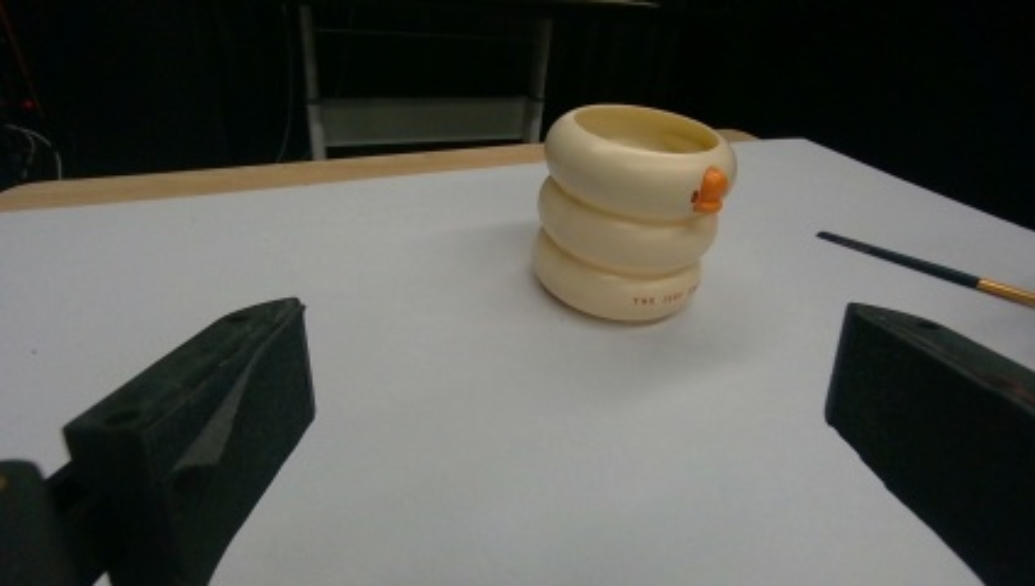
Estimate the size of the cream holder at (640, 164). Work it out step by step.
Physical size ≈ 9.3 cm
Edge pixels: (541, 201), (715, 225)
Size in pixels = √((715 − 541)² + (225 − 201)²) = 176 px
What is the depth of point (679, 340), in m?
0.295
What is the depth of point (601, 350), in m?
0.281
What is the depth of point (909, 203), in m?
0.514
